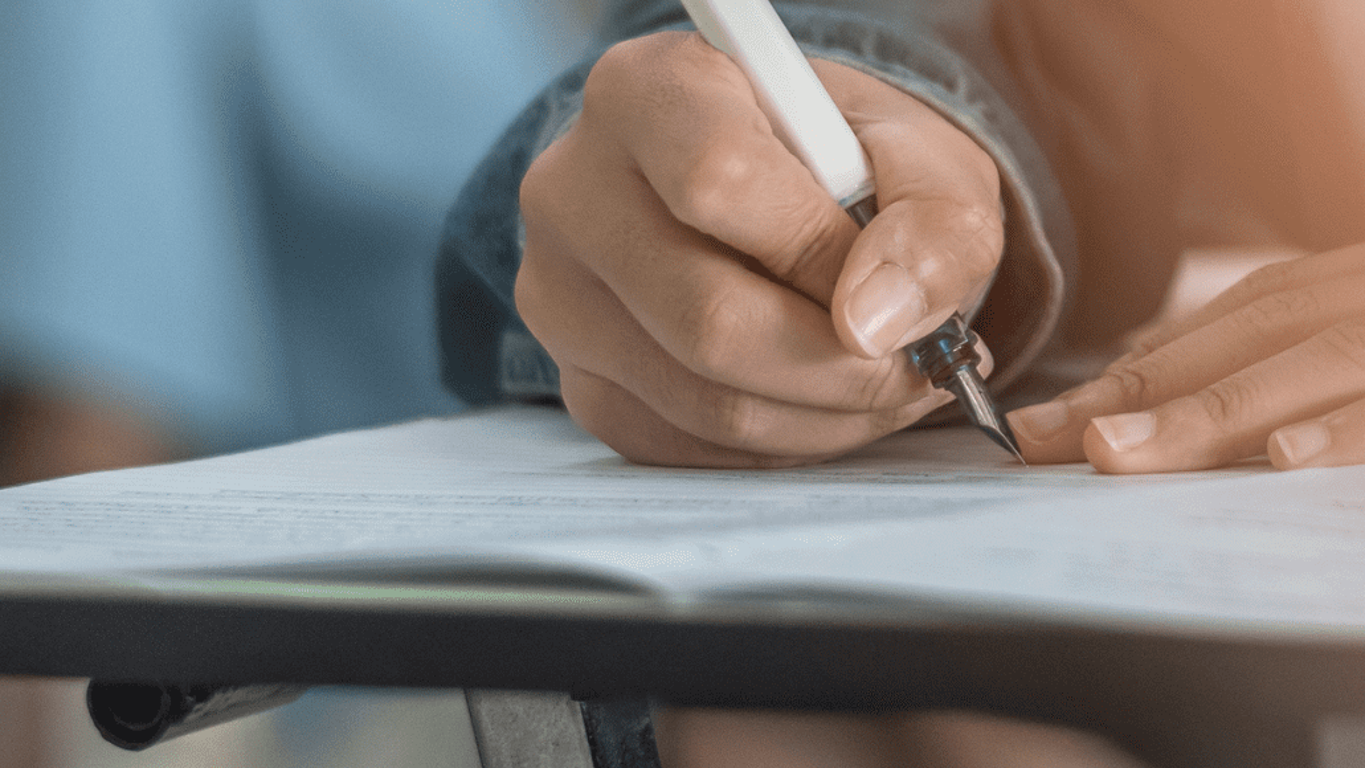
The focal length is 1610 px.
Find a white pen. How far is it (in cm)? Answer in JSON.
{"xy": [772, 68], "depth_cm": 27.7}
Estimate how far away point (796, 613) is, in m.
0.177
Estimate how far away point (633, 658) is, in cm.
17.8
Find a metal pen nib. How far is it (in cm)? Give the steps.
Pixel: (963, 379)
Edges: (934, 333), (1022, 462)
Span in the image = √((1022 − 934)² + (462 − 333)²) = 156 px
Real span ≈ 2.7 cm
Depth = focal length × real span / span in the image = 1610 × 2.7 / 156 = 27.9 cm
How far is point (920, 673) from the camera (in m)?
0.174
